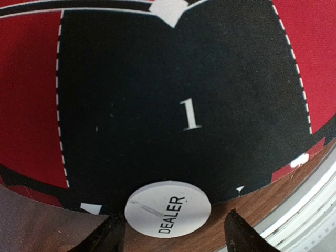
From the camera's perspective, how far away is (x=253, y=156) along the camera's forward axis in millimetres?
83

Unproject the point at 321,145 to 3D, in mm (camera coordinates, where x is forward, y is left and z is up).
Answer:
(86, -96, -10)

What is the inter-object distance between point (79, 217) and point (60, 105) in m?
0.07

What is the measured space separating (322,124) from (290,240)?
0.420ft

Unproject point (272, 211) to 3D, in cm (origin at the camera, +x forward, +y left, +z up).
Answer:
(10.6, -7.2, -5.9)

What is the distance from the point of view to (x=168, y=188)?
0.265 ft

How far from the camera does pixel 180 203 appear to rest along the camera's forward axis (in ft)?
0.28

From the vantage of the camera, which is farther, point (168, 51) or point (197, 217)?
point (197, 217)

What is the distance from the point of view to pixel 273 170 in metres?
0.09

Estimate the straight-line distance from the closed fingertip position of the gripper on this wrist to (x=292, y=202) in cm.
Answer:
9.0

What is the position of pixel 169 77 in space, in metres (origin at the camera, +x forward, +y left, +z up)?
(0.067, 0.001, 0.021)

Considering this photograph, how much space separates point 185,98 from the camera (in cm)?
7.1

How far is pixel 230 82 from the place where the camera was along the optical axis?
0.07 metres

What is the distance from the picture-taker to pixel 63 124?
0.07 meters

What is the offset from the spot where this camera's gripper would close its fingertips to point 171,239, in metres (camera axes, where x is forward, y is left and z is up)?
(0.012, 0.002, -0.022)

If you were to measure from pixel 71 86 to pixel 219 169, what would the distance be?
7.8 centimetres

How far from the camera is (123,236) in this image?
0.09 m

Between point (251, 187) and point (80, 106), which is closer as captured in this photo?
point (80, 106)

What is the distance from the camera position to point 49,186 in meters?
0.08

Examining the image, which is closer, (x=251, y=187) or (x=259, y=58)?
(x=259, y=58)

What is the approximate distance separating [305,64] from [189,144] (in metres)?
0.07

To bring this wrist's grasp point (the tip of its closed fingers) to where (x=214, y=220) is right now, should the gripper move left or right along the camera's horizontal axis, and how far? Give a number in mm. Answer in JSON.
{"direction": "right", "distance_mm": 26}

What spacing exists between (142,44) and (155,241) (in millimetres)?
117

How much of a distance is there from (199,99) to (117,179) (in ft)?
0.18

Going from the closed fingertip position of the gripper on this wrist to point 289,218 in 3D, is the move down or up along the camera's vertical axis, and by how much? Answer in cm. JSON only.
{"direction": "down", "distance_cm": 2.1}
